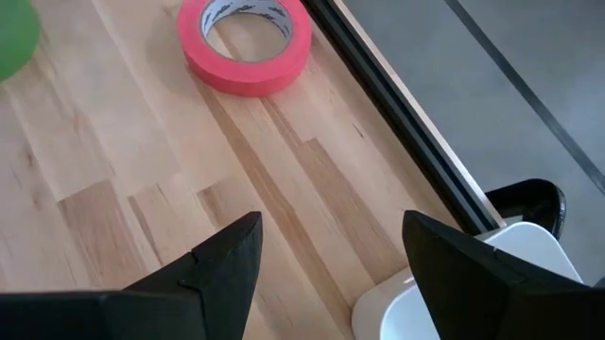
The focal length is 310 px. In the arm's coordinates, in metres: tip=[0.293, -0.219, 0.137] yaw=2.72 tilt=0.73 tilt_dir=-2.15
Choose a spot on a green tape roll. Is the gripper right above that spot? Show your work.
Green tape roll: at (20, 26)
Where the gripper would land: (293, 258)
Offset right in the picture ~ -0.238 m
Offset up in the picture ~ 0.181 m
Picture right, in the arm's axes = (cos(yaw), sin(yaw)) = (cos(2.72), sin(2.72)) = (-0.912, 0.409)
Picture up, in the arm's axes = (-sin(yaw), cos(yaw)) = (-0.409, -0.912)
Move = offset right * picture right + offset up * picture up = -0.238 * (-0.912, 0.409) + 0.181 * (-0.409, -0.912) = (0.143, -0.262) m
Goal = tip + move = (0.293, -0.219) + (0.143, -0.262) = (0.436, -0.481) m
Distance to move = sqrt(0.143**2 + (-0.262)**2) = 0.298 m
Lined up (within 0.02 m)? 0.298 >= 0.02, so no
